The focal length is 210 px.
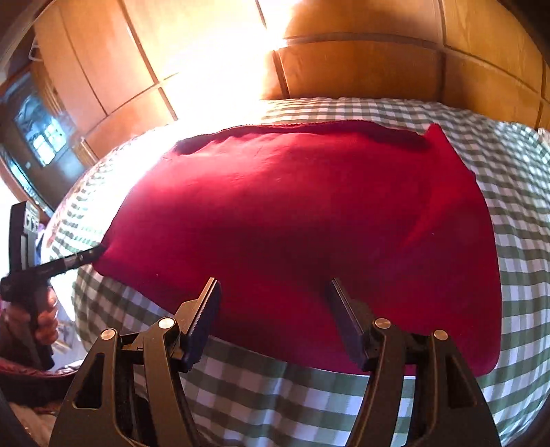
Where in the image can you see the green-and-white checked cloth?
(516, 213)

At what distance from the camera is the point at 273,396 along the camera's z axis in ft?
0.344

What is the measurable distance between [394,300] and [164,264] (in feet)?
0.557

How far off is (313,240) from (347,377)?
95mm

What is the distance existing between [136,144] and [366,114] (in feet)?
1.995

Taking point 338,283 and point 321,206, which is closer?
point 338,283

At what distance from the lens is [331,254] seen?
13.0cm

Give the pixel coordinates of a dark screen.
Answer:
[38,131]

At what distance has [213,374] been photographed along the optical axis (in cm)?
12.0

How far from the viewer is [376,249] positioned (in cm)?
12.5

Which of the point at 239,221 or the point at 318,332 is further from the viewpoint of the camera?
the point at 239,221

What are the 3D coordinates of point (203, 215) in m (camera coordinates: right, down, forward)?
(-0.059, -0.009, 0.167)

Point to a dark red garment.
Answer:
(303,220)

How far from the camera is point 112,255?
0.581 feet

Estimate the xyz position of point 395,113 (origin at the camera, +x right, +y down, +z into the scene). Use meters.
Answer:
(0.210, -0.197, 0.284)

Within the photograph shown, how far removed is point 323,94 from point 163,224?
17.97 inches

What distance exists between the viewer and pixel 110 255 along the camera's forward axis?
179 millimetres

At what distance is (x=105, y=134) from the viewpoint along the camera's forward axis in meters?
0.609

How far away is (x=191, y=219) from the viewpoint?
0.169 metres
